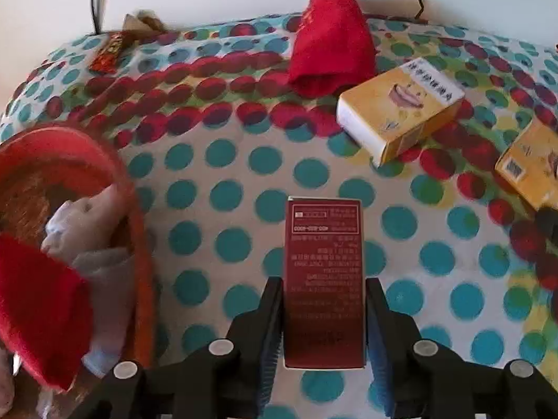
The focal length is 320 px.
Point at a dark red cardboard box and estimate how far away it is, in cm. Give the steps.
Pixel: (323, 236)
Edge pixels: (284, 283), (363, 283)
Size in pixels = 363 − 284 = 79 px
Physical size ≈ 2.6 cm
Distance from the camera = focal length × physical size ÷ size in pixels = 320 × 2.6 ÷ 79 = 10.5 cm
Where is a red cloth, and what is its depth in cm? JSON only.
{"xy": [334, 47], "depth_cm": 22.8}
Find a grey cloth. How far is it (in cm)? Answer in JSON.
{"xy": [107, 269], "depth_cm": 15.2}
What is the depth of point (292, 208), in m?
0.112
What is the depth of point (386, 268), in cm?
18.9
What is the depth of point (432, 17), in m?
0.305
